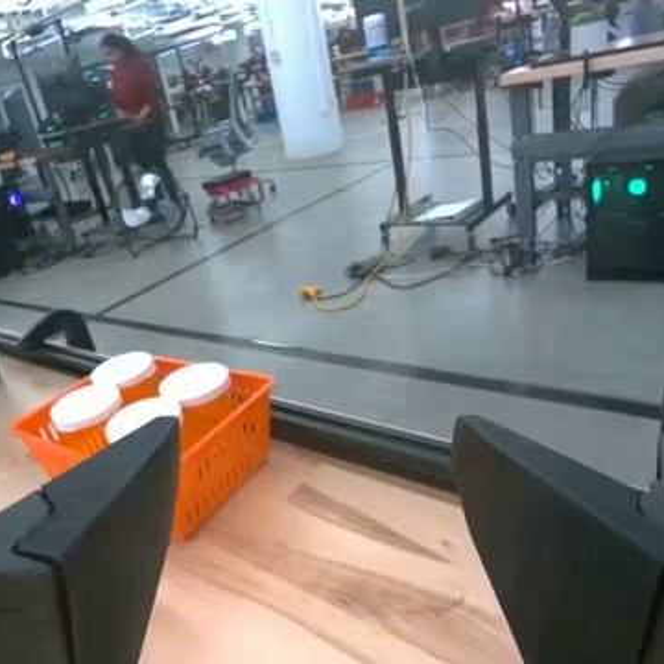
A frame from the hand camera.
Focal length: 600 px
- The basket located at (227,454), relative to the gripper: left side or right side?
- Left.
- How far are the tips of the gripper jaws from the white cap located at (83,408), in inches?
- 11.8in.
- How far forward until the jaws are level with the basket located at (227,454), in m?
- 0.212m.
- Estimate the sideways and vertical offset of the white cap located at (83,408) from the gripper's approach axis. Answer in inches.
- Left: 4.9in and down: 4.8in.
